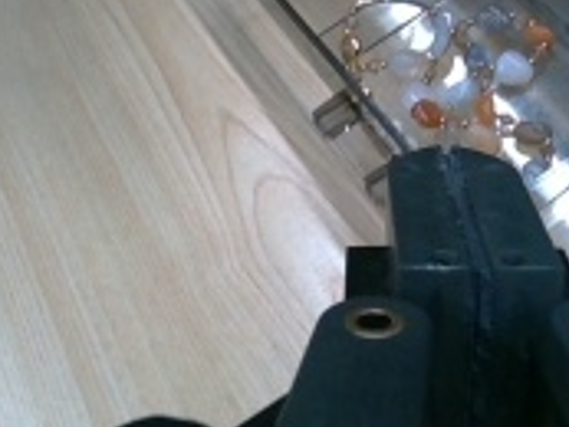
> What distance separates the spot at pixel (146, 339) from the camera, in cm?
Around 21.3 centimeters.
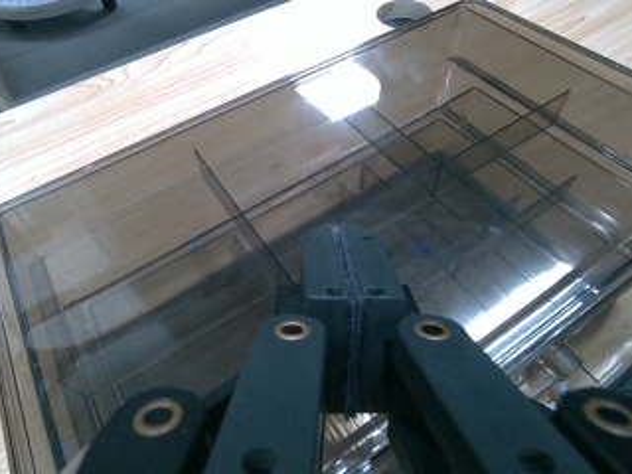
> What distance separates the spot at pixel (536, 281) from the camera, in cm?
Around 22.3 centimeters.
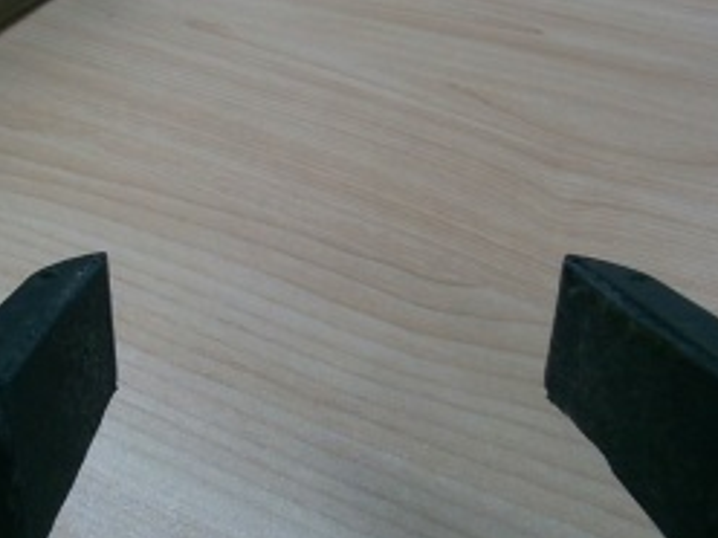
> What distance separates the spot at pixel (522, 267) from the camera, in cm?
Around 18.8 centimeters.
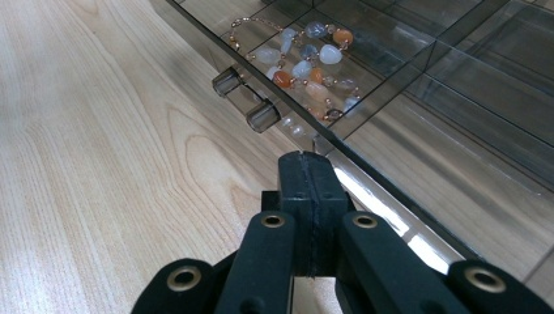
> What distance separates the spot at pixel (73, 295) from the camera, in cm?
Around 11.8 centimeters.
